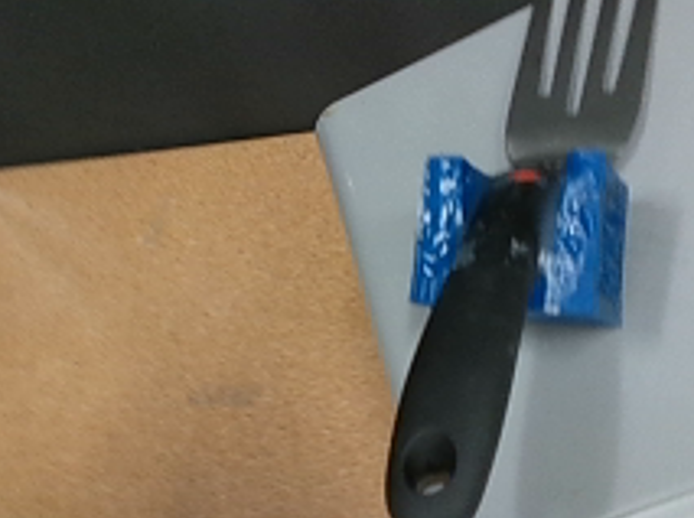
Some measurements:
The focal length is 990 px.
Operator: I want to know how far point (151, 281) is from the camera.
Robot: 0.694 m, roughly.
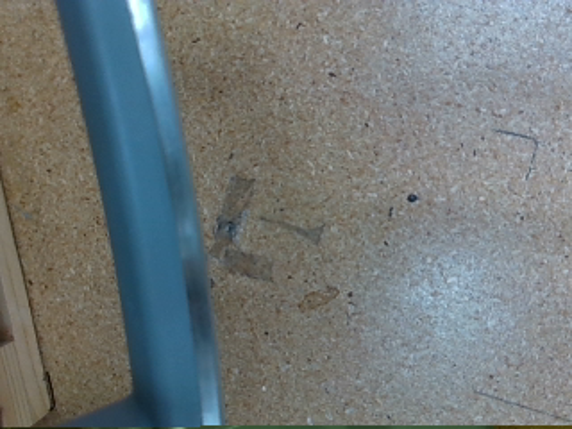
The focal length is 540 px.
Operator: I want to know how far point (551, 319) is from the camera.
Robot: 0.220 m, roughly.
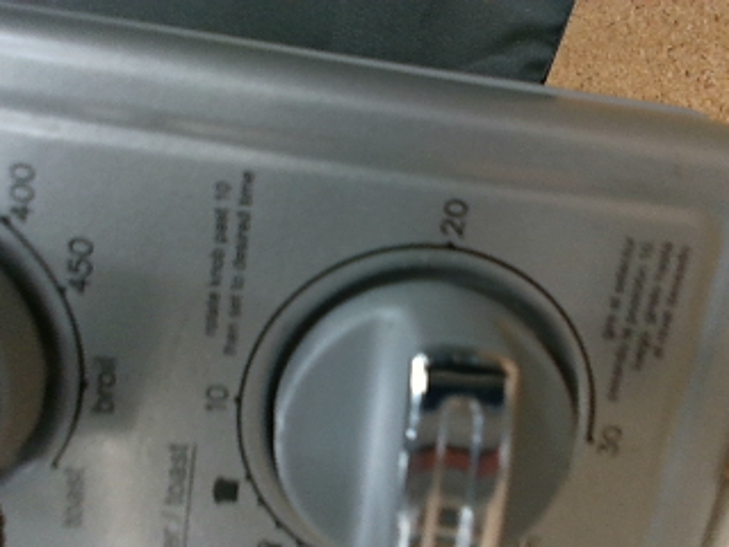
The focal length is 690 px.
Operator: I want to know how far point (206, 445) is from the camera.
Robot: 0.083 m, roughly.
